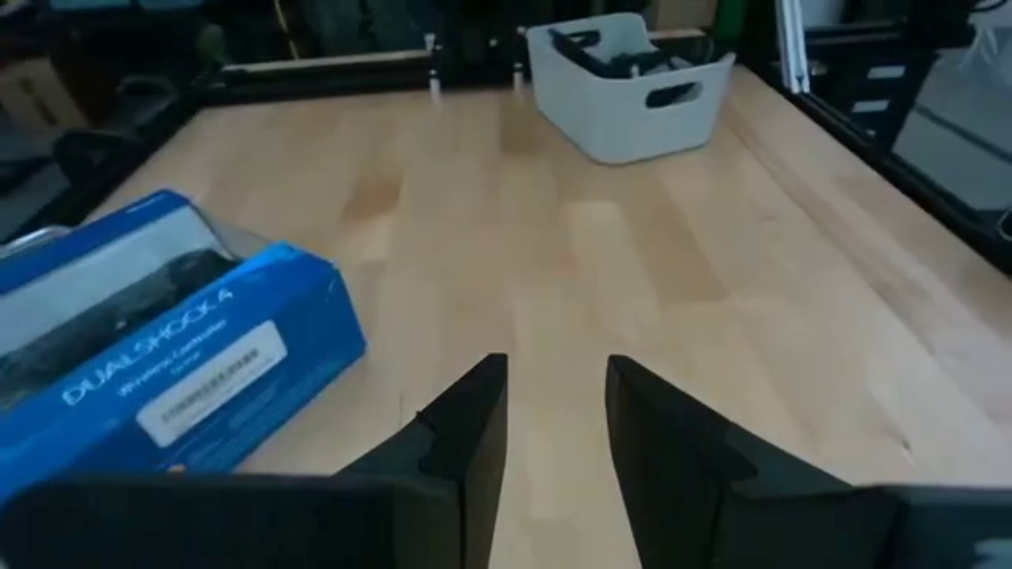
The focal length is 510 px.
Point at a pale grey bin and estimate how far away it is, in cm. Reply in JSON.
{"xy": [592, 105], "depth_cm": 44.9}
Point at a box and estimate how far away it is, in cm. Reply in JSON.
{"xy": [181, 331], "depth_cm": 24.2}
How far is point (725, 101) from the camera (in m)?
0.581
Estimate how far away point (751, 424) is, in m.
0.265
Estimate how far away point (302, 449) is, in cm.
26.8
